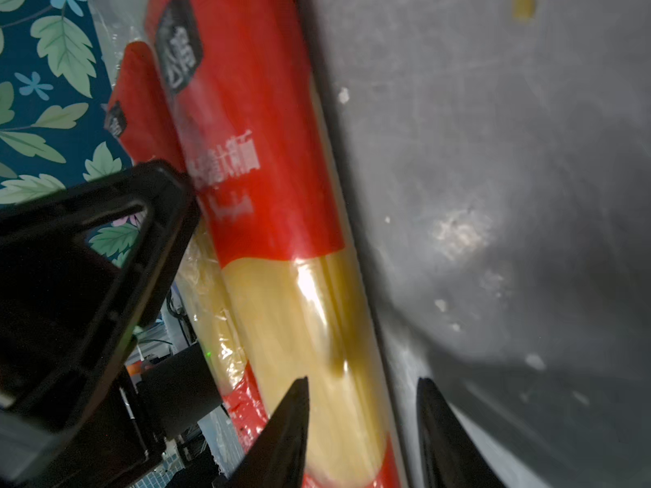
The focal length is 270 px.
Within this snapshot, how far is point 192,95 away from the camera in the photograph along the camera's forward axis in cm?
10.2

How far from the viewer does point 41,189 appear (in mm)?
415

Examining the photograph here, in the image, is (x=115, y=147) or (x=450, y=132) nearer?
(x=450, y=132)

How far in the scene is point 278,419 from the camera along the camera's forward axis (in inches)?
2.97

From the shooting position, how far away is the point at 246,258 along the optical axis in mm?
111

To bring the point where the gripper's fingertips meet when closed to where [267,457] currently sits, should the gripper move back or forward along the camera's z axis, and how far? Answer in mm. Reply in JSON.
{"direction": "back", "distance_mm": 31}

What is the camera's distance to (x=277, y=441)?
0.225 ft

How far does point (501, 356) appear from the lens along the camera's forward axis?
72 millimetres

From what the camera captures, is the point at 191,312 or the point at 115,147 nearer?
the point at 191,312

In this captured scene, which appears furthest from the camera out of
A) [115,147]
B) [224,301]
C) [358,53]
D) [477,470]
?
[115,147]

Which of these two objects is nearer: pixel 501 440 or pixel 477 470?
pixel 477 470

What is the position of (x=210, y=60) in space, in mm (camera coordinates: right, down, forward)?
(-35, -54, 89)

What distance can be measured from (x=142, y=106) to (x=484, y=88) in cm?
20.1

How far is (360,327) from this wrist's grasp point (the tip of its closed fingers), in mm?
20

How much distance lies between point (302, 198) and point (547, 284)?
0.070 m

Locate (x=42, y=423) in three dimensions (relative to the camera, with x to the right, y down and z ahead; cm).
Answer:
(-7.7, 4.6, 8.8)

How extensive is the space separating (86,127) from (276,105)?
457 millimetres

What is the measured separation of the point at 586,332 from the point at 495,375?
0.029 m

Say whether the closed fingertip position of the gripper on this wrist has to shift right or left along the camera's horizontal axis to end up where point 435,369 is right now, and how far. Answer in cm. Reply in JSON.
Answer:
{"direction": "right", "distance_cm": 2.7}

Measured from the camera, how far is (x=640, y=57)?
3.8 cm

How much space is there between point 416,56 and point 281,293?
81 mm

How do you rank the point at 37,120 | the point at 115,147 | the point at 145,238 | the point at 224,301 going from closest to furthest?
the point at 145,238, the point at 224,301, the point at 37,120, the point at 115,147

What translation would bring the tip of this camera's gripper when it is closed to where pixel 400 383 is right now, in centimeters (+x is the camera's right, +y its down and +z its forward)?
(1.9, 0.6, 1.5)

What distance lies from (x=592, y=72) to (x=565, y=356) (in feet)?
0.191

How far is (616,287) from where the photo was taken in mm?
49

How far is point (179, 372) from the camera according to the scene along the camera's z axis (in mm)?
268

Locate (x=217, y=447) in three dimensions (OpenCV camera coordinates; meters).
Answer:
(-0.201, 0.363, 0.564)
